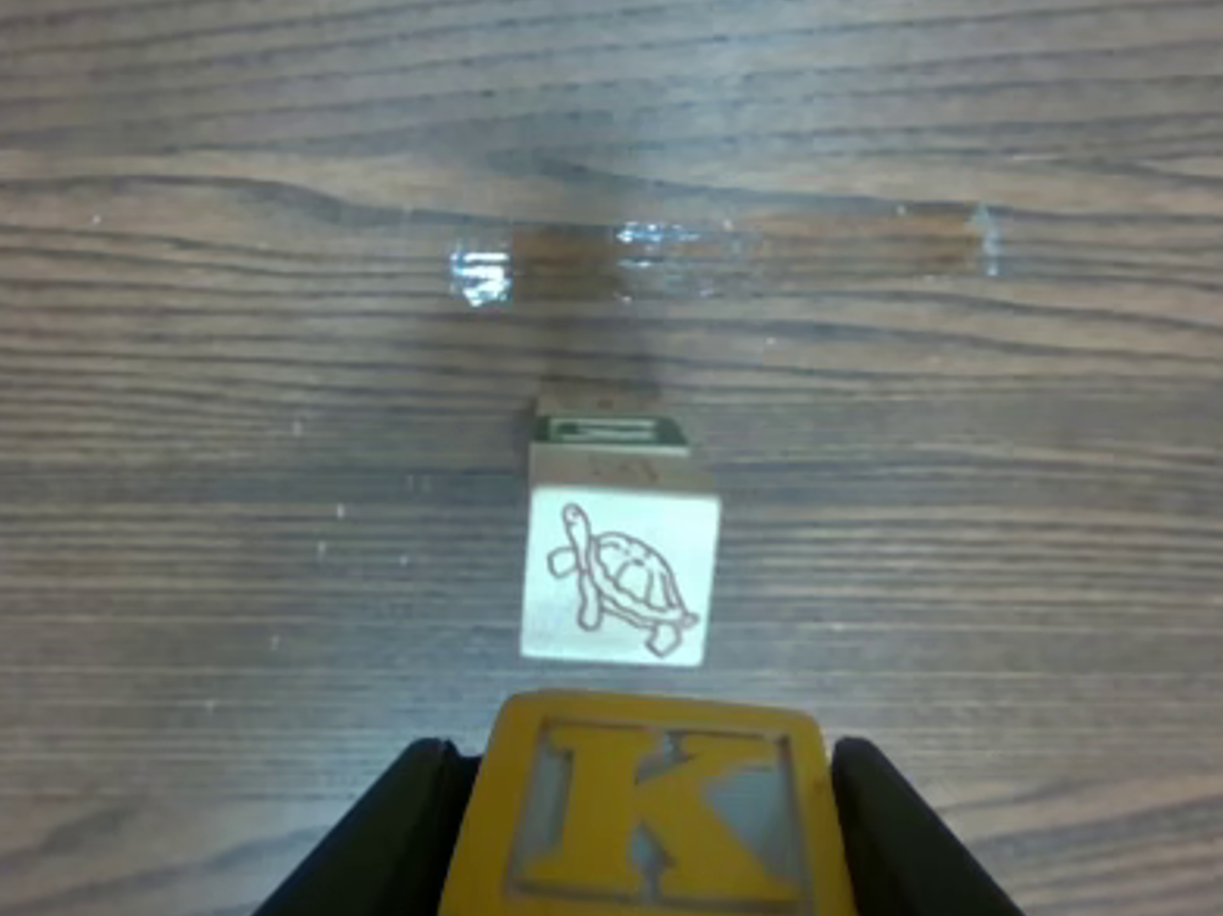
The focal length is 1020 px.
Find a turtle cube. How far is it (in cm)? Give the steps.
Position in the image: (624, 495)
Opposite edges: (529, 534), (713, 543)
Span in the image = sqrt((713 - 529)^2 + (543 - 534)^2) = 184 px
Actual span: about 2.9 cm
Depth = focal length * actual span / span in the image = 1020 * 2.9 / 184 = 16.1 cm
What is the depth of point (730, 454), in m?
0.252
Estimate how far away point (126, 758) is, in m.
0.259
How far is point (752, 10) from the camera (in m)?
0.230
